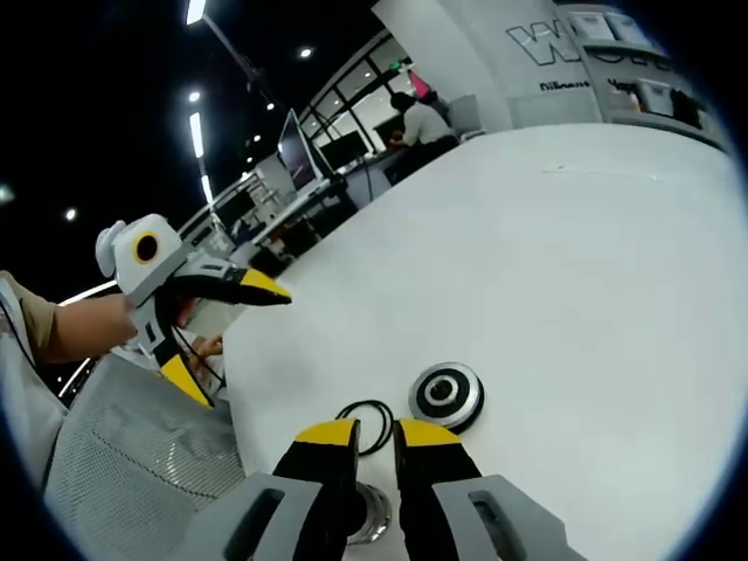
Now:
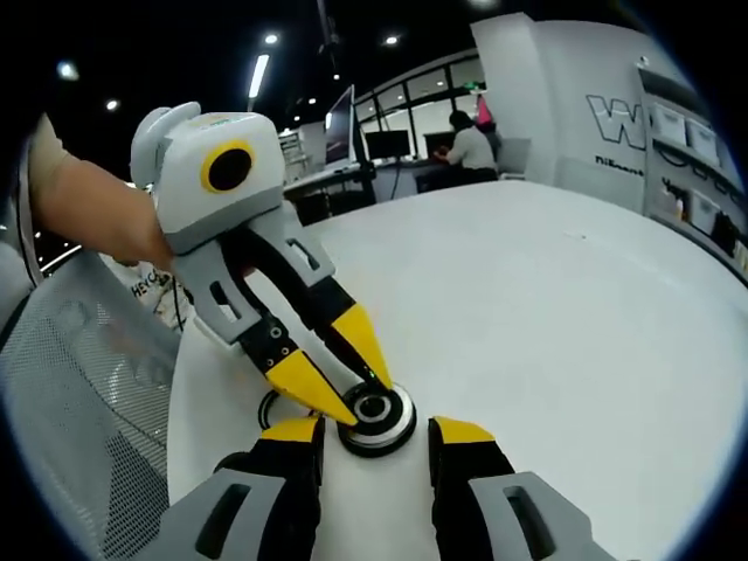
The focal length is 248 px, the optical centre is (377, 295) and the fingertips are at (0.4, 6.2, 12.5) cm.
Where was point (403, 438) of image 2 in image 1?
[475, 413]
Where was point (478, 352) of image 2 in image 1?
[504, 311]
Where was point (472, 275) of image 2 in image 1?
[472, 243]
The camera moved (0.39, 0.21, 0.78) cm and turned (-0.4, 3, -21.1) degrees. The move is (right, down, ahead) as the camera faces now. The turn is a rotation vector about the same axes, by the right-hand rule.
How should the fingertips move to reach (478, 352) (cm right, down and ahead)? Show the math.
Match in image 1: (504, 311)
Lens distortion: small
With the camera's turn undone = (504, 311) rotated by (0.4, -3, 21.1) degrees = (475, 350)
Disparity in x = 475 - 478 = -3 px, too small to triangulate
Estimated depth ≈ 16.7 cm
Right of the camera ≈ 7.4 cm
Down from the camera ≈ 4.1 cm
Offset = (right, down, depth) - fingertips = (7.4, 4.1, 16.7) - (0.4, 6.2, 12.5) = (7.0, -2.1, 4.2) cm
Between the fingers? no
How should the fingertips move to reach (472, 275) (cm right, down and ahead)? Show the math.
Match in image 1: (472, 243)
Lens distortion: small
With the camera's turn undone = (472, 243) rotated by (0.4, -3, 21.1) degrees = (470, 277)
Disparity in x = 470 - 472 = -2 px, too small to triangulate
Estimated depth ≈ 25.9 cm
Right of the camera ≈ 10.5 cm
Down from the camera ≈ -2.3 cm
Offset = (right, down, depth) - fingertips = (10.5, -2.3, 25.9) - (0.4, 6.2, 12.5) = (10.1, -8.5, 13.4) cm
Between the fingers? no
